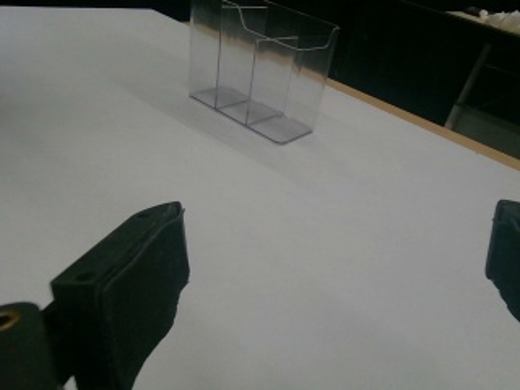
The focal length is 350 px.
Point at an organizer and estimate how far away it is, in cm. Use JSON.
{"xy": [262, 46], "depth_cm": 28.8}
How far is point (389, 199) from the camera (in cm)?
29.2
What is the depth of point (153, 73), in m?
0.392
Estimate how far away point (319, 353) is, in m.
0.166
